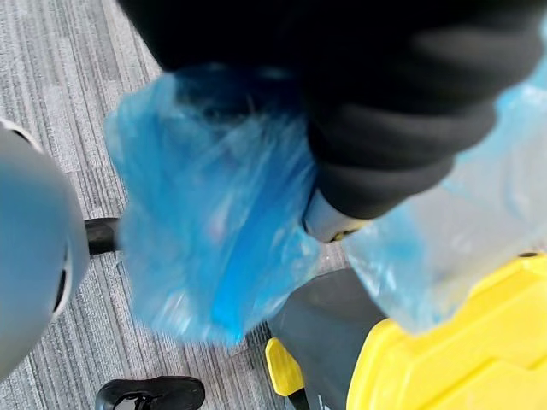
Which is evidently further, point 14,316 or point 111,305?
point 111,305

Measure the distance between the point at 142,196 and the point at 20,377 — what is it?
0.602 metres

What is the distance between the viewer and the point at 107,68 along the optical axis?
53.4 cm

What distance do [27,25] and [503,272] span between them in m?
0.889

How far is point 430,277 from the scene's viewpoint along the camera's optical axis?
0.165m

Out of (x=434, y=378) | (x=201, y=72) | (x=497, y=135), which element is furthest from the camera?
(x=434, y=378)

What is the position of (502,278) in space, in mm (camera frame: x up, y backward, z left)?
(-75, -294, -250)

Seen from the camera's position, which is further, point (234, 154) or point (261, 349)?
point (261, 349)

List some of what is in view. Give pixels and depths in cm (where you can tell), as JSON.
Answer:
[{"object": "blue bag", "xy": [214, 221]}, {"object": "yellow lid", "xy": [461, 351], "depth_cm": 23.2}]

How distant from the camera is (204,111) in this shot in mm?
90

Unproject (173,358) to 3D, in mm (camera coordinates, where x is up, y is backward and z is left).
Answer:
(-296, -527, 217)

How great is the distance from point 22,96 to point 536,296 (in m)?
0.842

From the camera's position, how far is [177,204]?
0.112 m

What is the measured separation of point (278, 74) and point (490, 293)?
0.322m

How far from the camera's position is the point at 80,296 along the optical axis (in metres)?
0.487

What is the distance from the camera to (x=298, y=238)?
0.401 feet

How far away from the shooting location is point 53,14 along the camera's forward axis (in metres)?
0.508

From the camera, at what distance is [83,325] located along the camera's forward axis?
485mm
